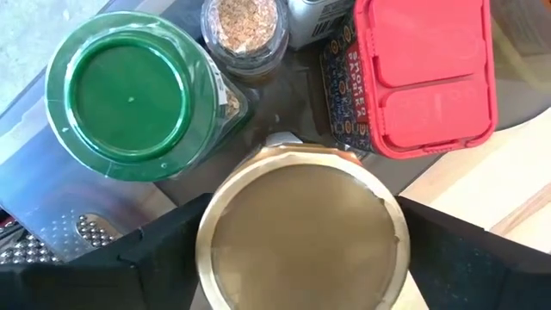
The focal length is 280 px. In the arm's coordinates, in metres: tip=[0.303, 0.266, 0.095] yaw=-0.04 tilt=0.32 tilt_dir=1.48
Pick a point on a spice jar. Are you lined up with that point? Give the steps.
Spice jar: pixel (244, 24)
Where the gripper would land: (303, 206)
Error right in the image ≈ -0.023 m
Error up in the image ≈ 0.072 m
Image right, in the arm's axes = (cos(yaw), sin(yaw)) = (cos(-0.04), sin(-0.04)) = (0.999, -0.040)
Image up, in the arm's axes = (-sin(yaw), cos(yaw)) = (0.040, 0.999)
Move = error right × image right + error up × image up = -0.023 × (0.999, -0.040) + 0.072 × (0.040, 0.999) = (-0.020, 0.073) m
Target = tip + move = (0.303, 0.266) + (-0.020, 0.073) = (0.283, 0.339) m
Length of the move = √((-0.020)² + 0.073²) = 0.076 m
Lined up (within 0.02 m)? 0.076 ≥ 0.02, so no
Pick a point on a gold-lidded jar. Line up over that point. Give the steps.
Gold-lidded jar: pixel (303, 236)
Where the gripper would land: (303, 206)
Error right in the image ≈ -0.004 m
Error up in the image ≈ -0.003 m
Image right, in the arm's axes = (cos(yaw), sin(yaw)) = (cos(-0.04), sin(-0.04)) = (0.999, -0.040)
Image up, in the arm's axes = (-sin(yaw), cos(yaw)) = (0.040, 0.999)
Move = error right × image right + error up × image up = -0.004 × (0.999, -0.040) + (-0.003) × (0.040, 0.999) = (-0.004, -0.003) m
Target = tip + move = (0.303, 0.266) + (-0.004, -0.003) = (0.299, 0.263) m
Length of the move = √((-0.004)² + (-0.003)²) = 0.005 m
Lined up to begin with (within 0.02 m)? 0.005 < 0.02, so yes
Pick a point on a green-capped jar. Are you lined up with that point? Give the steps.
Green-capped jar: pixel (146, 107)
Where the gripper would land: (303, 206)
Error right in the image ≈ -0.045 m
Error up in the image ≈ 0.033 m
Image right, in the arm's axes = (cos(yaw), sin(yaw)) = (cos(-0.04), sin(-0.04)) = (0.999, -0.040)
Image up, in the arm's axes = (-sin(yaw), cos(yaw)) = (0.040, 0.999)
Move = error right × image right + error up × image up = -0.045 × (0.999, -0.040) + 0.033 × (0.040, 0.999) = (-0.044, 0.035) m
Target = tip + move = (0.303, 0.266) + (-0.044, 0.035) = (0.259, 0.301) m
Length of the move = √((-0.044)² + 0.035²) = 0.056 m
Lined up (within 0.02 m)? 0.056 ≥ 0.02, so no
